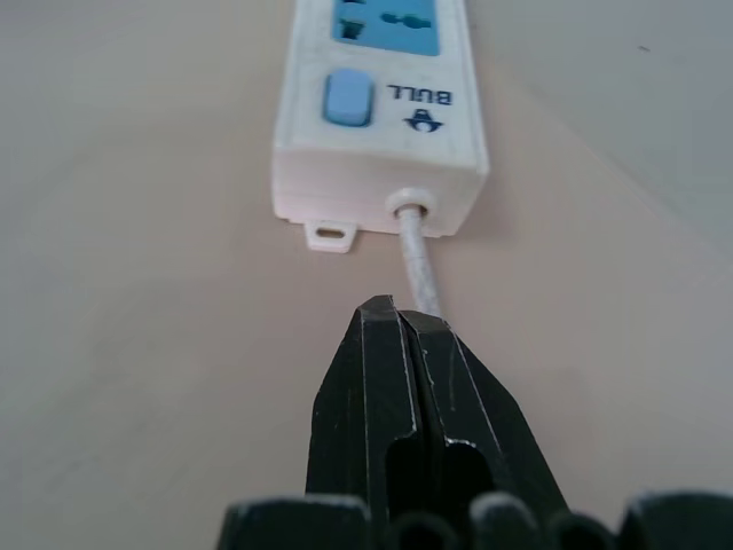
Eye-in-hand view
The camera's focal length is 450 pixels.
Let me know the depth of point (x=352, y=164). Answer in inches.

5.2 inches

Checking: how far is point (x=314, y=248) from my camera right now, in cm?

15.6 centimeters

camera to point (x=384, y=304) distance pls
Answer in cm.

8.8 centimeters

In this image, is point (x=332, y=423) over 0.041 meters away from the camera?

yes

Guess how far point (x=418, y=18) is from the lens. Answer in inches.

6.6 inches

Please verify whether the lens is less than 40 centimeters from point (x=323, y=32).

yes

